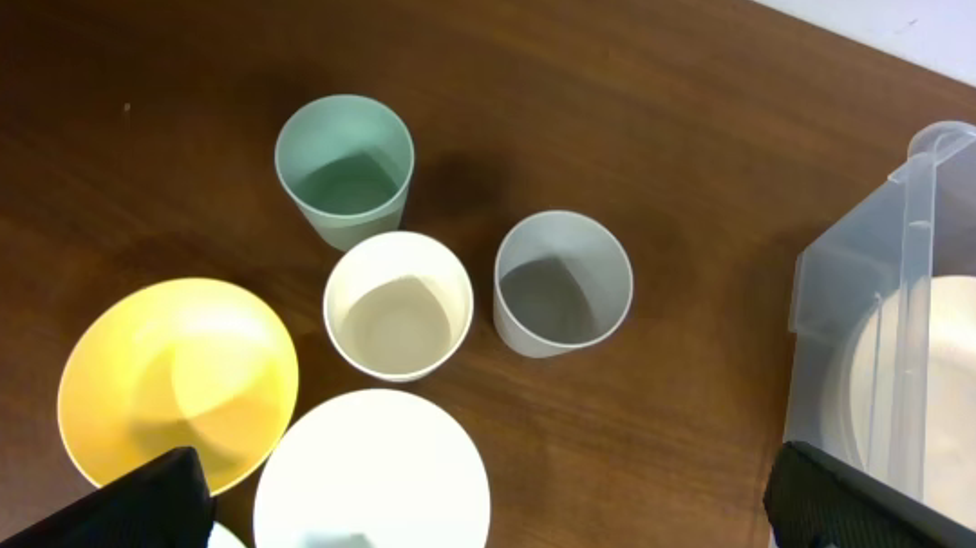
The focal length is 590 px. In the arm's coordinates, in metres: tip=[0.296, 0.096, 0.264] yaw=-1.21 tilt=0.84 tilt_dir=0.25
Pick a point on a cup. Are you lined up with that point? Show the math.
Cup: at (342, 141)
Spot straight below the gripper: (437, 492)
Error right in the image ~ -0.071 m
Error up in the image ~ 0.206 m
Image right, in the arm's axes = (cos(yaw), sin(yaw)) = (cos(-1.21), sin(-1.21)) = (0.353, -0.936)
Image up, in the arm's axes = (-sin(yaw), cos(yaw)) = (0.936, 0.353)
Move = error right * image right + error up * image up = -0.071 * (0.353, -0.936) + 0.206 * (0.936, 0.353) = (0.168, 0.139) m
Goal = tip + move = (0.296, 0.096) + (0.168, 0.139) = (0.464, 0.235) m
Distance to move = sqrt(0.168**2 + 0.139**2) = 0.218 m
Lined up (within 0.02 m)? 0.218 >= 0.02, so no
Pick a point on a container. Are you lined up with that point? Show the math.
Container: at (966, 216)
Spot straight below the gripper: (437, 492)
Error right in the image ~ 0.318 m
Error up in the image ~ 0.162 m
Image right, in the arm's axes = (cos(yaw), sin(yaw)) = (cos(-1.21), sin(-1.21)) = (0.353, -0.936)
Image up, in the arm's axes = (-sin(yaw), cos(yaw)) = (0.936, 0.353)
Move = error right * image right + error up * image up = 0.318 * (0.353, -0.936) + 0.162 * (0.936, 0.353) = (0.264, -0.240) m
Goal = tip + move = (0.296, 0.096) + (0.264, -0.240) = (0.560, -0.144) m
Distance to move = sqrt(0.264**2 + (-0.240)**2) = 0.357 m
Lined up (within 0.02 m)? 0.357 >= 0.02, so no
